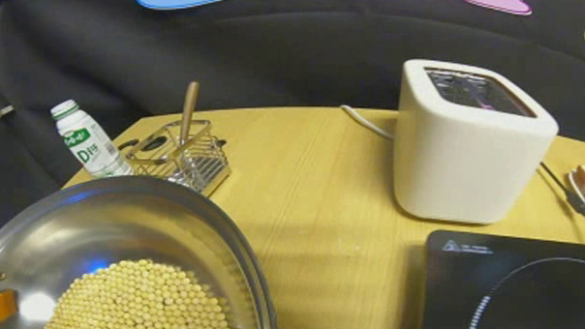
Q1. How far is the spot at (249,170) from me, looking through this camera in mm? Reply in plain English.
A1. Roughly 409 millimeters from the viewpoint.

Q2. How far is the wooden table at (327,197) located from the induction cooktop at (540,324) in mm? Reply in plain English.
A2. They're about 269 millimeters apart.

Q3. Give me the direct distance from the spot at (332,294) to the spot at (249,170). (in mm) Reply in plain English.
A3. It's about 235 millimeters.

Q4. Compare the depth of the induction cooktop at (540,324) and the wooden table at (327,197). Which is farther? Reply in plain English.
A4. Farther: the wooden table

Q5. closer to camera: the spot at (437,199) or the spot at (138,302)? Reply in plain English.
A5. The nearer one is the spot at (138,302).

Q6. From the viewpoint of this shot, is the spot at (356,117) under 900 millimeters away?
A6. yes

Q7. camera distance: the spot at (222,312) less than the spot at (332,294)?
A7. yes

